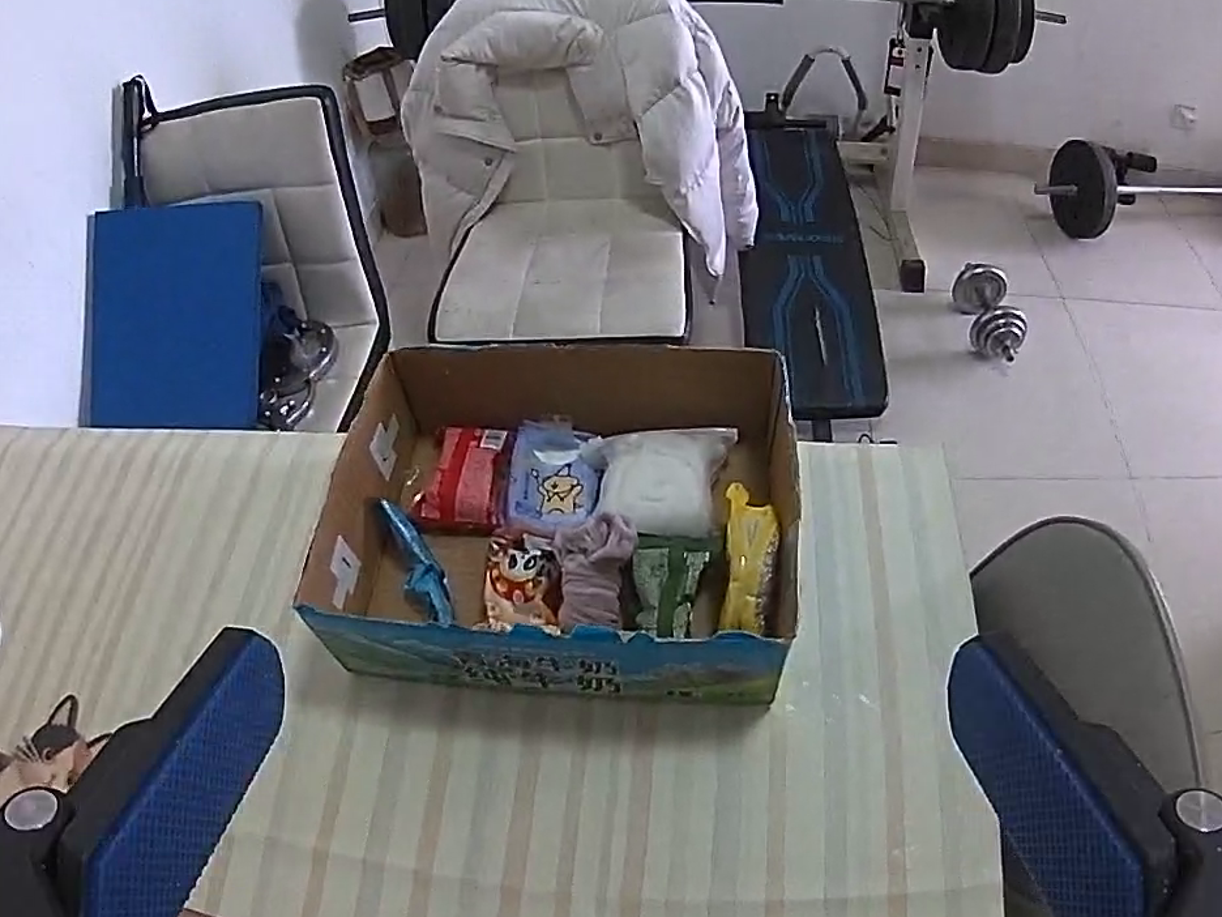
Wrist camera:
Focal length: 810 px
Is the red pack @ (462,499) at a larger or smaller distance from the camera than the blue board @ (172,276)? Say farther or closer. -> closer
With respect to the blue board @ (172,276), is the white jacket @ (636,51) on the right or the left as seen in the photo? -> right
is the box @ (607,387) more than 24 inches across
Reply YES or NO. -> NO
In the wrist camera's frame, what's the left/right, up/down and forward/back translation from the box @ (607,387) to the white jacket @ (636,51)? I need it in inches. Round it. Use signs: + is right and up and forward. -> [2, 23, 24]
